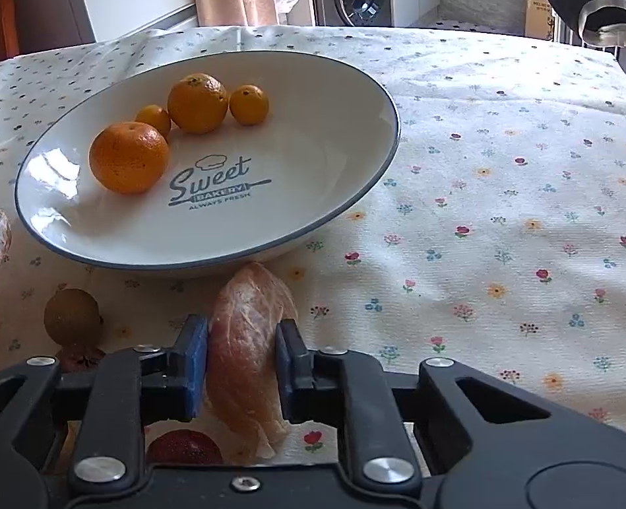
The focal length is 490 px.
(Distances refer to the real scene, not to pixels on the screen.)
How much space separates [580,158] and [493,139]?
57mm

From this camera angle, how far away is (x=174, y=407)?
91 millimetres

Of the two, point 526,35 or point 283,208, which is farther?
point 526,35

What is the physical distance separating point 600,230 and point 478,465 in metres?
0.21

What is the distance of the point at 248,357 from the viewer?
0.399ft

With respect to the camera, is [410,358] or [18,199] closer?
[410,358]

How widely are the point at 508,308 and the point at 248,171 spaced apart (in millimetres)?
154

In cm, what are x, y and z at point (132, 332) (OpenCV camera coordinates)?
(-7.6, 3.5, 20.0)

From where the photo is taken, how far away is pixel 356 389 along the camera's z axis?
85mm

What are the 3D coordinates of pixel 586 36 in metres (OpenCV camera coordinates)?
(0.630, -0.459, 0.897)

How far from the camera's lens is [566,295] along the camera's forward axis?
197 mm

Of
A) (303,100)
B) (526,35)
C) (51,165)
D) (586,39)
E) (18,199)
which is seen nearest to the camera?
(18,199)

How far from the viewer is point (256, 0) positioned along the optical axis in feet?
3.94

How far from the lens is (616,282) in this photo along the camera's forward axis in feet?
0.64

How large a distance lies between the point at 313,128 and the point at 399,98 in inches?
3.24

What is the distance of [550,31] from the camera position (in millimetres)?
1944

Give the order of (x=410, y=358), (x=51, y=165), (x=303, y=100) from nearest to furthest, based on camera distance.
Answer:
(x=410, y=358)
(x=51, y=165)
(x=303, y=100)

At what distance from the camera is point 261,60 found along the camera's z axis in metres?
0.31

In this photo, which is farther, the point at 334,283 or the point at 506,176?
the point at 506,176

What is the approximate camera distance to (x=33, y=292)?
0.22 metres

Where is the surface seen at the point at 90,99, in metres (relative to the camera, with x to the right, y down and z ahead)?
(-0.144, -0.101, 0.287)

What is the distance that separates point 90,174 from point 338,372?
23.0cm

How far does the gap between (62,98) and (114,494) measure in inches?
16.78
